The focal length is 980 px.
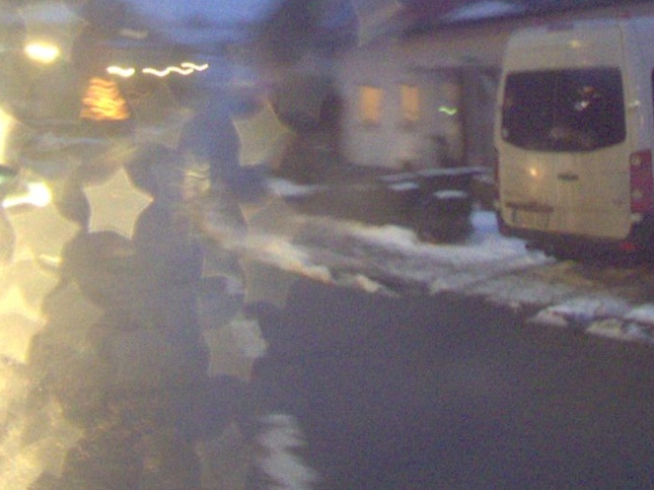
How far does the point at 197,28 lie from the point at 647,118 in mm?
21842

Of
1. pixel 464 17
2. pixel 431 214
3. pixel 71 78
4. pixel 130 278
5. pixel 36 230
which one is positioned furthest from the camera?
pixel 71 78

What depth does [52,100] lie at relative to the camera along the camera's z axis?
255 feet

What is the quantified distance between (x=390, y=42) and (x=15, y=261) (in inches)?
558

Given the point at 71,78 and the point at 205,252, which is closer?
the point at 205,252

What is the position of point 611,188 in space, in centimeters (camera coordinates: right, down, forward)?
(270, -53, 940)

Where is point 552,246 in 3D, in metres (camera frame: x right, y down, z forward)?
(2.27, 0.00, 10.03)

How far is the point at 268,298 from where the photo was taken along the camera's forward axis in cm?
3007

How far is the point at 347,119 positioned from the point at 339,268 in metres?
16.3

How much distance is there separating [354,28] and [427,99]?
3.67m

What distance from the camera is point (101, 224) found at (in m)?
18.5

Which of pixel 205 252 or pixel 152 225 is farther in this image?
pixel 152 225

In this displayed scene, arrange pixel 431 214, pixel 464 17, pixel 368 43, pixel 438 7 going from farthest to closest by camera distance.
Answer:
pixel 368 43 > pixel 438 7 > pixel 464 17 > pixel 431 214

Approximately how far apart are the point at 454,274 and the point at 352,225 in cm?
395

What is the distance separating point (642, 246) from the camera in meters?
9.33

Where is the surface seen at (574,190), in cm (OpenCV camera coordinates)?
(243, -53, 972)

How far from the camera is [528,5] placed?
1882cm

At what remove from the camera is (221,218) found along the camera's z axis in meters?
17.9

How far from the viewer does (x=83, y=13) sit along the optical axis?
3038 inches

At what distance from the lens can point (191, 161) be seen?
97.5ft

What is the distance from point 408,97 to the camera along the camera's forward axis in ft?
81.9

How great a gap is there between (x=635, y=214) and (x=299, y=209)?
9729mm
